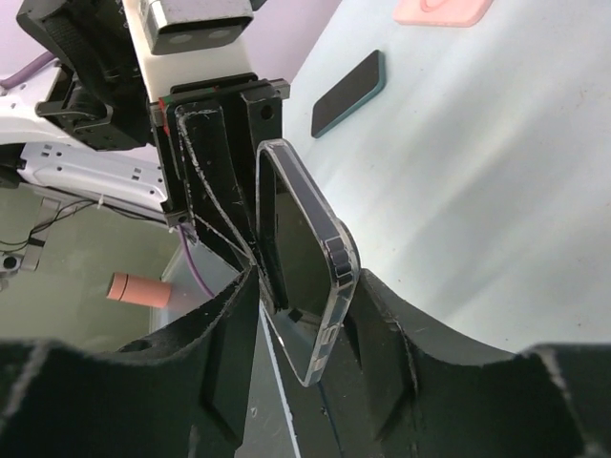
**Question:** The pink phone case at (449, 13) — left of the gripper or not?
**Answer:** Nope.

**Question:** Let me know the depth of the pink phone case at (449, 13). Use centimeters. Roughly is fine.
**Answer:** Approximately 41 cm.

